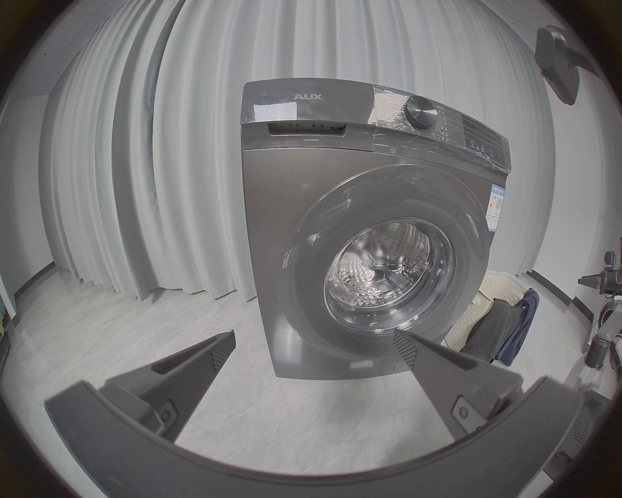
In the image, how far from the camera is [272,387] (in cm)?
49.5

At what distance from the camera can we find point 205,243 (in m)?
0.82

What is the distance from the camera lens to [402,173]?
215 mm

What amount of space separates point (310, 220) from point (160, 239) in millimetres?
1018

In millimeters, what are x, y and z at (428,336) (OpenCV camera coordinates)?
(312, 231, 357)

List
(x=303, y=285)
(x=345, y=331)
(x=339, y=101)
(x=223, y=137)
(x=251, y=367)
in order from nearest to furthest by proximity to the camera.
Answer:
1. (x=339, y=101)
2. (x=303, y=285)
3. (x=345, y=331)
4. (x=251, y=367)
5. (x=223, y=137)

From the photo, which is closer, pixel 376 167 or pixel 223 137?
pixel 376 167

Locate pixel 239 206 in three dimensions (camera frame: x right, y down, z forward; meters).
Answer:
(-0.344, -0.207, 0.768)

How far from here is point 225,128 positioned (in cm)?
61.1

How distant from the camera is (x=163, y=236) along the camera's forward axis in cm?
77.6

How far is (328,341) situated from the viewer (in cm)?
36.6

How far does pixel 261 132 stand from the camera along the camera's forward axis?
0.731ft

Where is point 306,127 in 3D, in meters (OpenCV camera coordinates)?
(-0.006, -0.183, 0.221)

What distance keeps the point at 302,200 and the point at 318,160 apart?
68mm

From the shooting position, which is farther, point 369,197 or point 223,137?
point 223,137

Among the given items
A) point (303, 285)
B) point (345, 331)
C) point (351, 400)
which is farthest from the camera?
point (351, 400)

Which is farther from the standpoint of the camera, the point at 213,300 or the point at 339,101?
the point at 213,300

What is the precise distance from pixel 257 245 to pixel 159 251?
94.2 cm

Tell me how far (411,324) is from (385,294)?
0.343 feet

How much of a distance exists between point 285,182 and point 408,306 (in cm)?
42.2

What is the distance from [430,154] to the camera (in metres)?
0.23

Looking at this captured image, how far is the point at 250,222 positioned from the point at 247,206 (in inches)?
1.15

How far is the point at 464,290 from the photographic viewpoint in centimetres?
30.6
